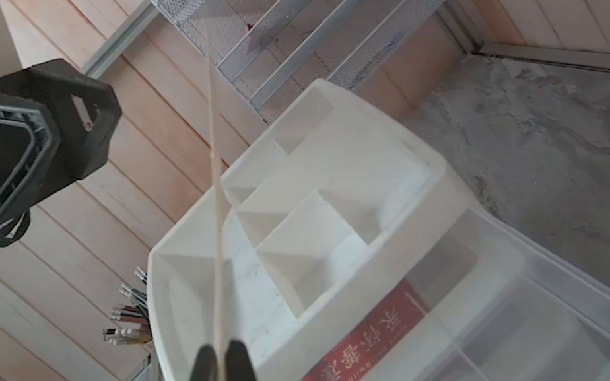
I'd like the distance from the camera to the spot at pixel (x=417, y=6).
I'd estimate 0.676 m.
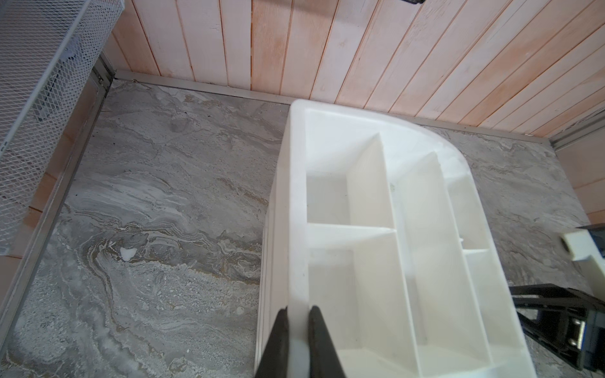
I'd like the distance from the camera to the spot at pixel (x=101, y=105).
I'd estimate 0.379 m.
